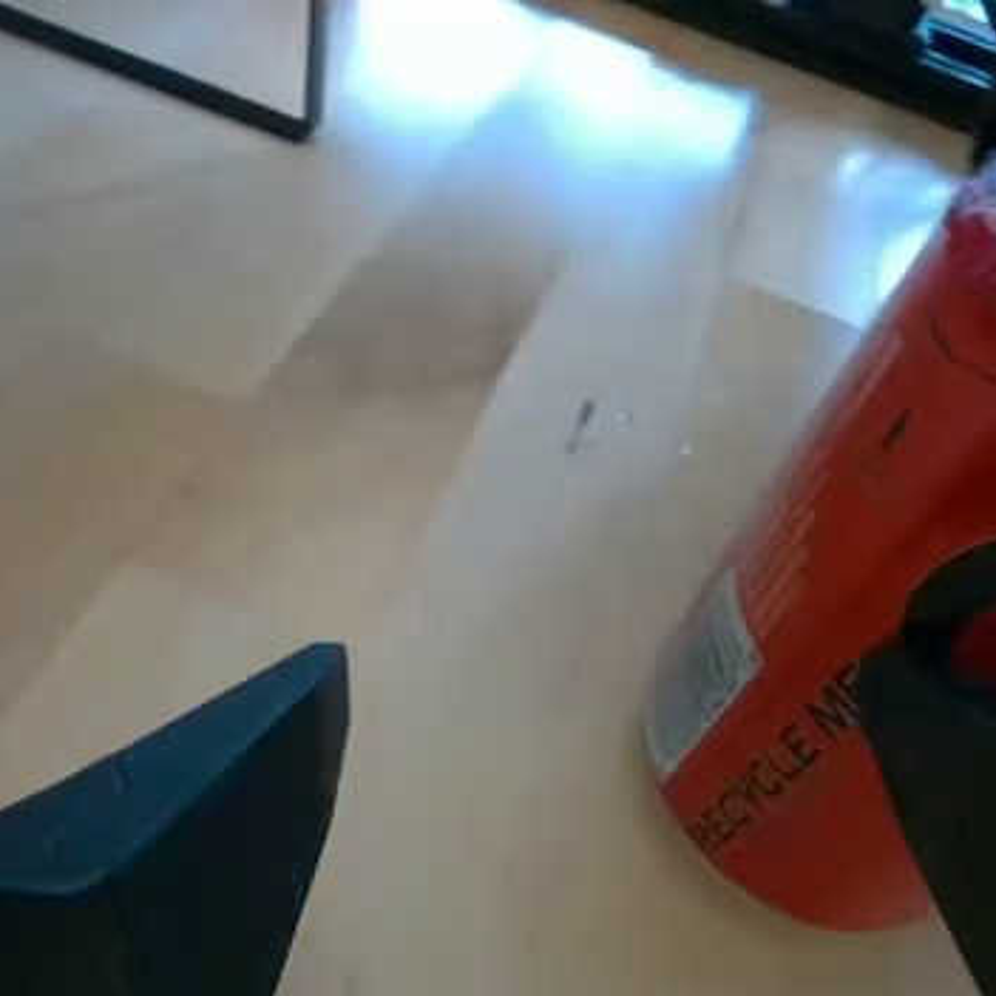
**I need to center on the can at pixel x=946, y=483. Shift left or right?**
right

